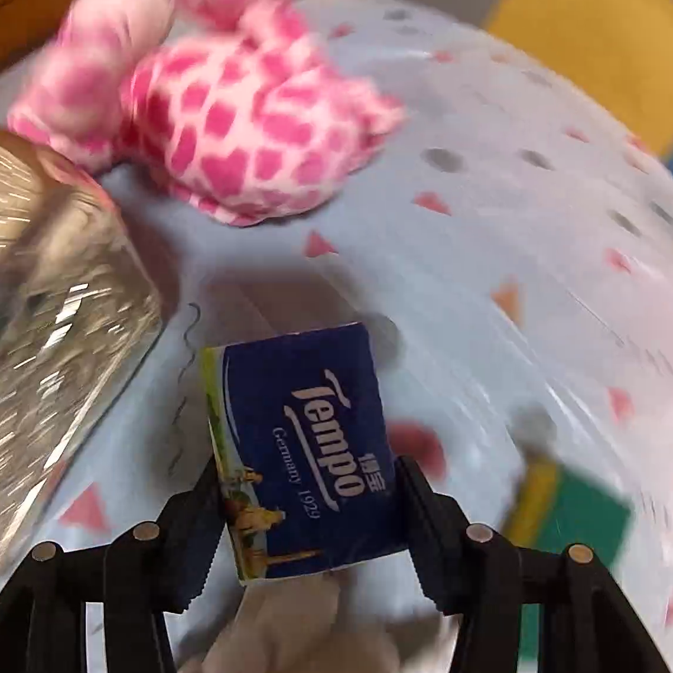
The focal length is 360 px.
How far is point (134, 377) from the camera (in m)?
0.170
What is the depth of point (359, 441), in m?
0.100
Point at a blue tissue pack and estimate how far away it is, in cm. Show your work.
Pixel: (302, 449)
Endpoints: (217, 470), (387, 436)
Size in pixels = √((387 − 217)² + (470 − 436)²) = 173 px
Physical size ≈ 4.9 cm
Distance = focal length × physical size / size in pixels = 360 × 4.9 / 173 = 10.2 cm
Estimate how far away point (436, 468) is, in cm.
17.0
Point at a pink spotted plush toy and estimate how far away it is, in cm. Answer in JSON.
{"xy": [226, 130], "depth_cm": 13.5}
